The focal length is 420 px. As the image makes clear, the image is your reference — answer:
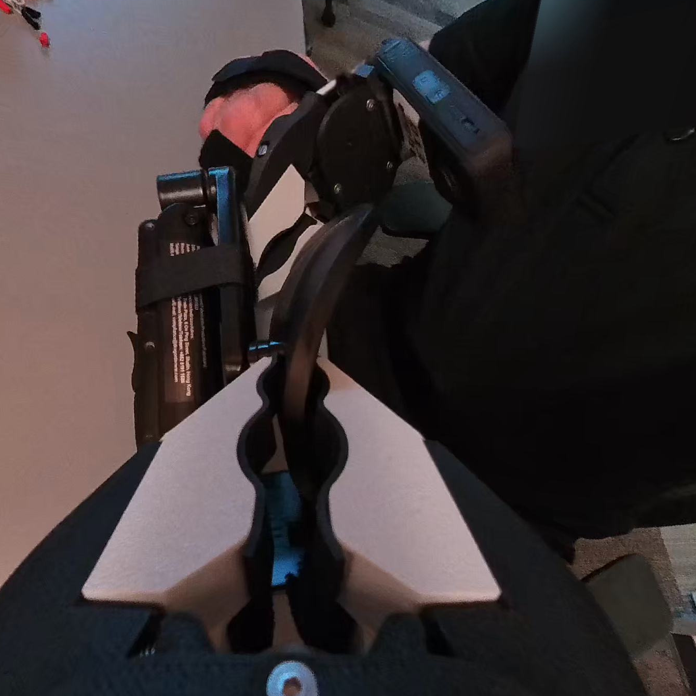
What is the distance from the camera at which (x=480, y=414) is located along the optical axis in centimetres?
41.6

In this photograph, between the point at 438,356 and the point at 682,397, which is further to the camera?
the point at 438,356

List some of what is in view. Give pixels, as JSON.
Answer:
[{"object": "curved black band", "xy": [314, 278]}]

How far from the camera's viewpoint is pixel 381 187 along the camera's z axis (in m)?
0.280

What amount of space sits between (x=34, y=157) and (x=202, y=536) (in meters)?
0.348

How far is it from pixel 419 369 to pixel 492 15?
323 millimetres

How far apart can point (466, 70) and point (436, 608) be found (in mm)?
503

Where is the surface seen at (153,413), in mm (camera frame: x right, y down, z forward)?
(-77, 26, 154)

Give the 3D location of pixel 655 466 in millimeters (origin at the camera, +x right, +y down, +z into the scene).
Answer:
(251, 102, 371)

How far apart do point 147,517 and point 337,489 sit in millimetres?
35

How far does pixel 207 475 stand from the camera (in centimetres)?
7.9

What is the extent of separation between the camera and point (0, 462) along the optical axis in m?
0.201

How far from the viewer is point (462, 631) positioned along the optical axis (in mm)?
57

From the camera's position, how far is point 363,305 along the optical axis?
50.5cm

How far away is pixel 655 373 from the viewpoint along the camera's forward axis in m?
0.331

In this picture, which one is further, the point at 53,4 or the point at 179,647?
the point at 53,4

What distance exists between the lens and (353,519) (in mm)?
72

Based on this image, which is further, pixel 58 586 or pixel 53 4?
pixel 53 4
